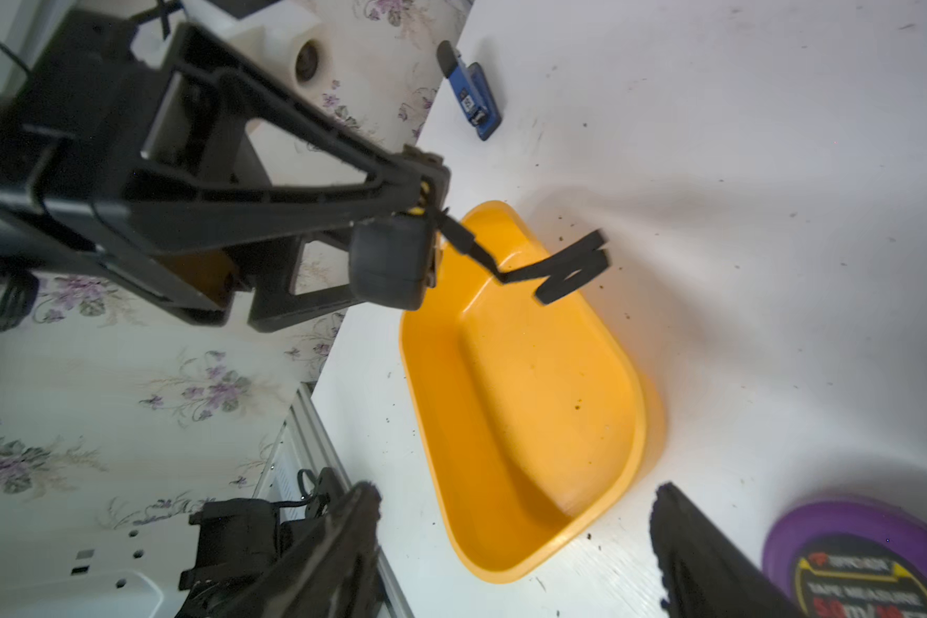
Along the gripper frame's vertical axis, how far is the purple tape measure from where the gripper points? Give it in metres.
Answer:
0.06 m down
How far should you strafe to line up with the purple tape measure? Give it in metres.
Answer:
0.14 m to the right
What is the projected distance from the fingertips to the purple tape measure along the approach direction? Give it in metres.
Answer:
0.02 m
